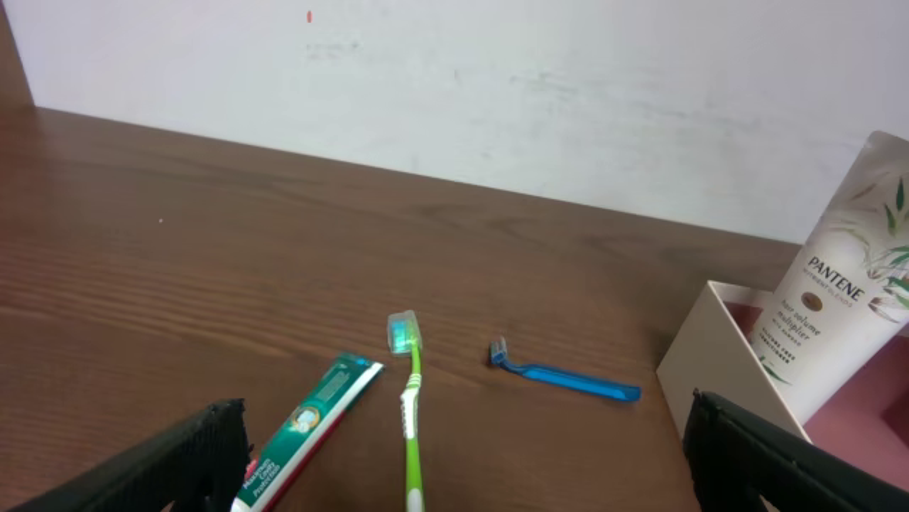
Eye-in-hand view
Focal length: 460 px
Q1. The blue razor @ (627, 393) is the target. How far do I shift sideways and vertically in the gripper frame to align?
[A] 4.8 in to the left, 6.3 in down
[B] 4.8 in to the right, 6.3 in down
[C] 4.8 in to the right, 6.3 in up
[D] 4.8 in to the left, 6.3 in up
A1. B

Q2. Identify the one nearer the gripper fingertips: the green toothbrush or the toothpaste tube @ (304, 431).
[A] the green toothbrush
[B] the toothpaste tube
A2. B

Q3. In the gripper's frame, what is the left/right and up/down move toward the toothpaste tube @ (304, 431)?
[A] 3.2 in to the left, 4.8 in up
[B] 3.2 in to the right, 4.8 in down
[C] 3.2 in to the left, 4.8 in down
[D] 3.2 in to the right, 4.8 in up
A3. C

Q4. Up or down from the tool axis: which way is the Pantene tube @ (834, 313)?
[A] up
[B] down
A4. B

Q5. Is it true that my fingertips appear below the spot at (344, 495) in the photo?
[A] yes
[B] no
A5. B

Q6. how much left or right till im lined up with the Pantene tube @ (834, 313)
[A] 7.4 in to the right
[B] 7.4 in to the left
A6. A

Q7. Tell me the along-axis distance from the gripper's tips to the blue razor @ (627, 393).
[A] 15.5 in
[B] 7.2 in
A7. B

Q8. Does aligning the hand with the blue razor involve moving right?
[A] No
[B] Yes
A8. B

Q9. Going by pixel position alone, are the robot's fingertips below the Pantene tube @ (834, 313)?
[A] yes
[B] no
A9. A

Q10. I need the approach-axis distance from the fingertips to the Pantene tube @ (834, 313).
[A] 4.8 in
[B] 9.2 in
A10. A

